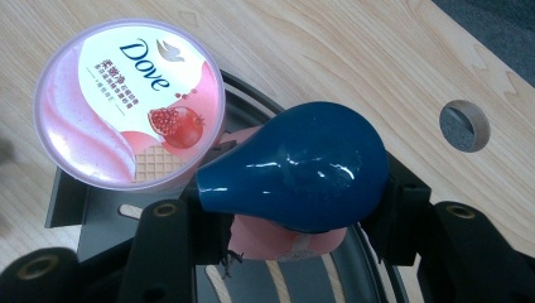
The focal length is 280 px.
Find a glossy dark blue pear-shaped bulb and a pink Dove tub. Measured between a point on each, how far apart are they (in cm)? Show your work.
Glossy dark blue pear-shaped bulb: at (302, 177), depth ≈ 7.1 cm
Pink Dove tub: at (129, 102), depth ≈ 14.2 cm
Gap across the image ≈ 8.6 cm
Depth gap = 14.2 - 7.1 = 7.1 cm
Distance = √(gap across the image² + depth gap²) = √(8.6² + 7.1²) = 11.2 cm
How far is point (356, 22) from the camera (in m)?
0.255
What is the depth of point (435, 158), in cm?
23.5
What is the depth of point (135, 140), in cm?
13.8
